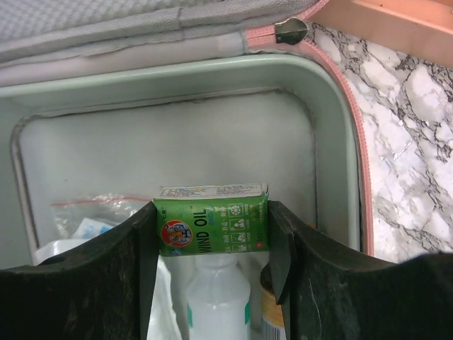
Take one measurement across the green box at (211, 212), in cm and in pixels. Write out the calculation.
Actual span ≈ 3.2 cm
Opposite edges: (210, 186), (213, 252)
Apparent span = √((213 - 210)² + (252 - 186)²) = 66 px
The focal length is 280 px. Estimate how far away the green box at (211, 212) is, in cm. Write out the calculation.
Depth = focal length × actual span / apparent span = 280 × 3.2 / 66 = 13.6 cm
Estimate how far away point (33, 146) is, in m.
0.222
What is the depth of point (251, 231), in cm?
12.9
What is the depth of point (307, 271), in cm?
7.4
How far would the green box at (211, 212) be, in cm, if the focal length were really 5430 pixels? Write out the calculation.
Depth = focal length × actual span / apparent span = 5430 × 3.2 / 66 = 263.3 cm
